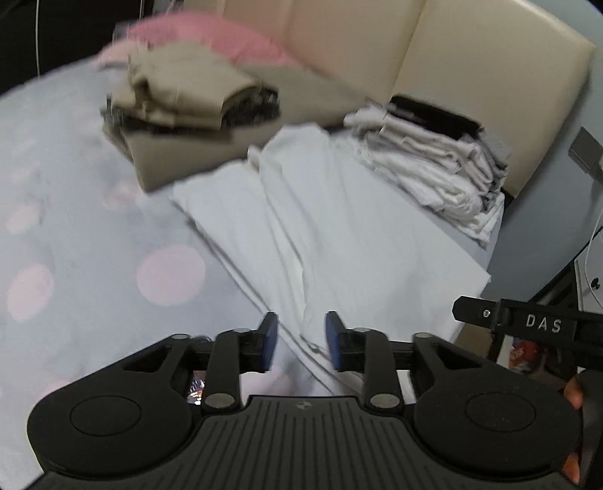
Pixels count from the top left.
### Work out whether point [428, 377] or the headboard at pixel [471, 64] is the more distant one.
headboard at pixel [471, 64]

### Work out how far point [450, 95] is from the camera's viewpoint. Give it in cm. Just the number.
62.6

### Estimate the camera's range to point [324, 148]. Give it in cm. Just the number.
36.7

